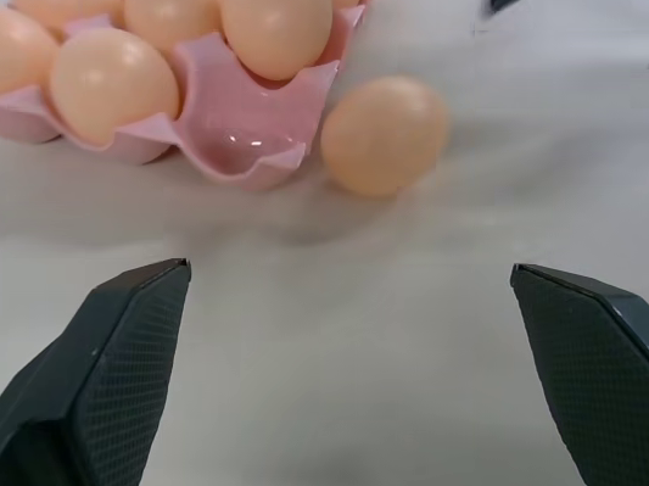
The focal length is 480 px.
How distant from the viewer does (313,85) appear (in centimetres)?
15.9

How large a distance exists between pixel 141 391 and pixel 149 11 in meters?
0.138

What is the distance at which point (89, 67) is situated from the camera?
13.9 centimetres

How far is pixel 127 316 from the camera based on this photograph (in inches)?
2.70

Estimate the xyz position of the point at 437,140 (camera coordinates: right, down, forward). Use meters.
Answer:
(0.037, -0.034, 0.161)

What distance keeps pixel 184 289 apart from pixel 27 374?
41 millimetres

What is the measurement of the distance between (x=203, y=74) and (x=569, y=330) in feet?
0.416

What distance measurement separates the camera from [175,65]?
6.16 inches

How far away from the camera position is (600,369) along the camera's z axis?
0.072 meters

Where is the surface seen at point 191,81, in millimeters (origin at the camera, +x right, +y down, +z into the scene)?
(-42, -51, 152)

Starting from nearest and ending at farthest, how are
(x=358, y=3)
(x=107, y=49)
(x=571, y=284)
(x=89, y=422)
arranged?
(x=89, y=422) < (x=571, y=284) < (x=107, y=49) < (x=358, y=3)

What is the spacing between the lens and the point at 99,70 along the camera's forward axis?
13.9 cm

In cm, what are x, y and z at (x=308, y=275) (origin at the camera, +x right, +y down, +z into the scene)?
(-0.5, 1.1, 15.5)

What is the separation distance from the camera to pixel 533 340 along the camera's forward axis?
3.76 inches

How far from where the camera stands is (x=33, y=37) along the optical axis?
152 mm

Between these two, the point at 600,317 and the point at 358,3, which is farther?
the point at 358,3

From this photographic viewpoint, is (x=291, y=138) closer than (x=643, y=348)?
No

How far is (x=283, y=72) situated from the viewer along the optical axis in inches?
6.45

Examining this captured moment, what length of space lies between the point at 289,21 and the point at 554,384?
0.427 ft

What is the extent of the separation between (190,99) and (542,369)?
125 mm

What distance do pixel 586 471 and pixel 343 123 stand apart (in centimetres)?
11.6

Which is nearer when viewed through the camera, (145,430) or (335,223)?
(145,430)

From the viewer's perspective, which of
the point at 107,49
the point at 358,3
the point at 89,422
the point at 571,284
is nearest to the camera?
the point at 89,422
